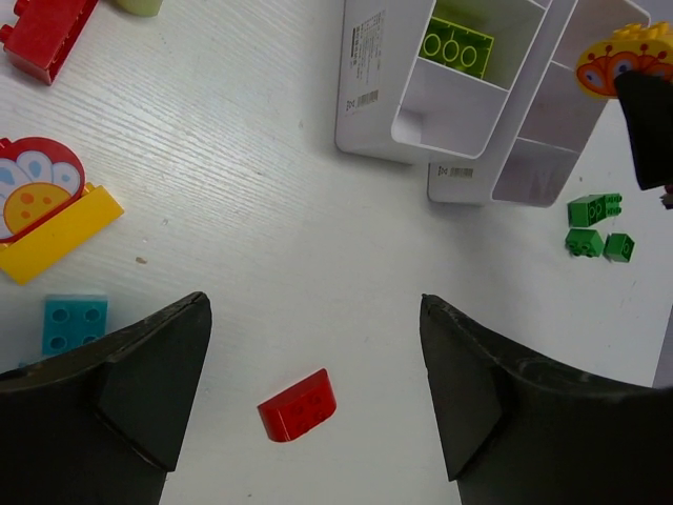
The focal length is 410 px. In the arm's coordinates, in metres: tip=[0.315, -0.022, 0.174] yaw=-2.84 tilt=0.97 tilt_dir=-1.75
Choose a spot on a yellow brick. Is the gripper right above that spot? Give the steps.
Yellow brick: pixel (28, 257)
Spot straight below the gripper: (191, 267)
Error right in the picture ≈ -0.090 m
Error up in the picture ≈ 0.012 m
Picture right, in the arm's axes = (cos(yaw), sin(yaw)) = (cos(-2.84), sin(-2.84)) = (-0.955, -0.297)
Picture up, in the arm's axes = (-sin(yaw), cos(yaw)) = (0.297, -0.955)
Move = error right * picture right + error up * picture up = -0.090 * (-0.955, -0.297) + 0.012 * (0.297, -0.955) = (0.090, 0.015) m
Goal = tip + move = (0.315, -0.022) + (0.090, 0.015) = (0.405, -0.007) m
Distance to move = sqrt(0.090^2 + 0.015^2) = 0.091 m
Lined up (within 0.02 m)? 0.091 >= 0.02, so no
